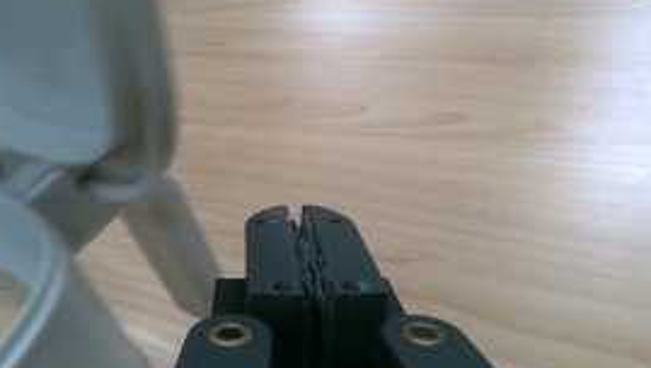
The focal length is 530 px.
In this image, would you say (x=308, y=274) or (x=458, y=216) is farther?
(x=458, y=216)

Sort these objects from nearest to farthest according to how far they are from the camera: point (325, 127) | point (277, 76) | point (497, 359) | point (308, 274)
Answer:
point (308, 274) → point (497, 359) → point (325, 127) → point (277, 76)

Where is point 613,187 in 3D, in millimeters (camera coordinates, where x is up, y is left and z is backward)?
(-2, -107, -214)

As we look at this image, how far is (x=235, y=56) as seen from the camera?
13.37 inches

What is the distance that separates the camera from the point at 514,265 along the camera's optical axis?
19.1 cm

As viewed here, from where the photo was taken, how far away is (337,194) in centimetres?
22.8

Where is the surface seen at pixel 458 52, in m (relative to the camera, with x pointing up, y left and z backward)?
(0.072, -0.071, -0.308)

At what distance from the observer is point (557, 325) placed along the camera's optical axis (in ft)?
0.561

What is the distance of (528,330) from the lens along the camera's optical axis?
170 millimetres

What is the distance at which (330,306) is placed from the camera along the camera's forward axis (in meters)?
0.078

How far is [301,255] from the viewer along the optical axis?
3.59 inches

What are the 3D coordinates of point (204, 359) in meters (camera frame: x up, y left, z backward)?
(-0.022, 0.015, -0.063)

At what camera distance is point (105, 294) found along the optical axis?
7.78 inches

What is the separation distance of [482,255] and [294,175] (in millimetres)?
89

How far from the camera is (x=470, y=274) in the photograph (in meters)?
0.189

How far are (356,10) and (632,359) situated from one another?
27.5 cm

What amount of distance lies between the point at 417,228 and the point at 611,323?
0.069 meters

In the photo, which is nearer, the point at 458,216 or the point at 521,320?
the point at 521,320

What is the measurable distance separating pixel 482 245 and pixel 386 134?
7.9cm

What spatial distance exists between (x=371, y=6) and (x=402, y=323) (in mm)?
325

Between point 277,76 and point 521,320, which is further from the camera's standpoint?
point 277,76

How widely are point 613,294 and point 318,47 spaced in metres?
0.220

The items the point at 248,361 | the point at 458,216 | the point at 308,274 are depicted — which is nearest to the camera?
the point at 248,361
